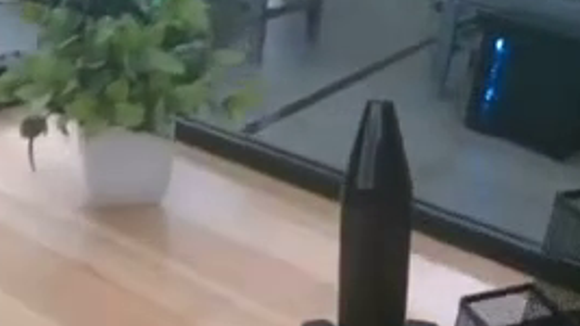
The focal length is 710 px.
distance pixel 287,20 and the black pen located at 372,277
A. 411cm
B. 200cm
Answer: A.
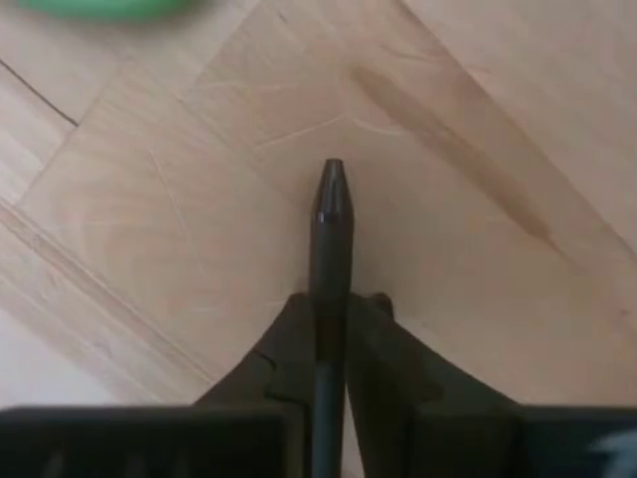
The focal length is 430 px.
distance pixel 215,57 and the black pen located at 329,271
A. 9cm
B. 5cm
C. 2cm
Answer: B.
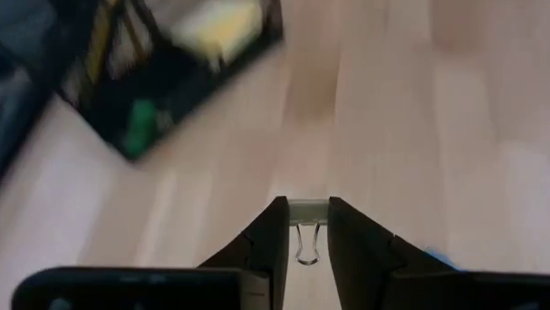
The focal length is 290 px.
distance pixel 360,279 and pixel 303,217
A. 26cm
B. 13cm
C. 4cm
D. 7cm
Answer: C.
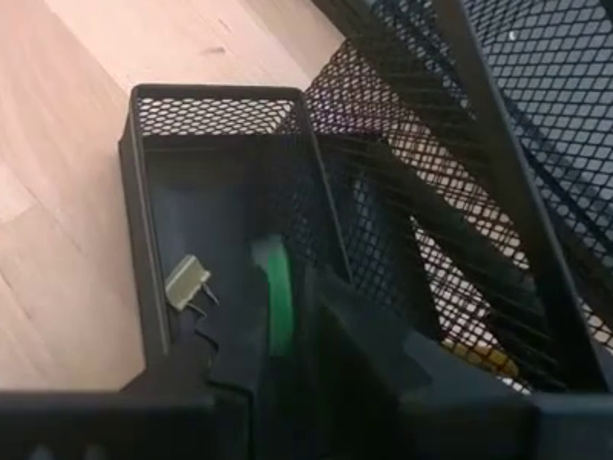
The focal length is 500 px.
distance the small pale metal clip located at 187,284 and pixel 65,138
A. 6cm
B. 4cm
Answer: A.
